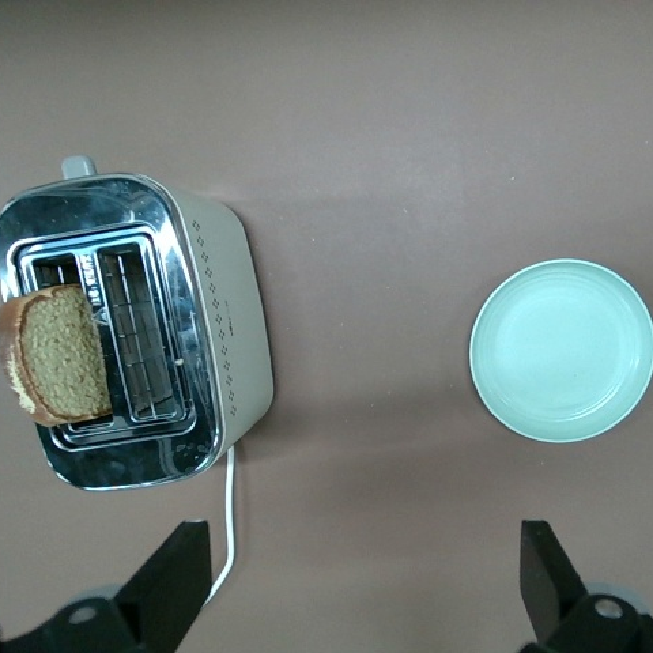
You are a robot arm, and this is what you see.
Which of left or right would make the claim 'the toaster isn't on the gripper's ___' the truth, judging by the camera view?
right
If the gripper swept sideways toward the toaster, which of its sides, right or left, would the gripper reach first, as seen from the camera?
right
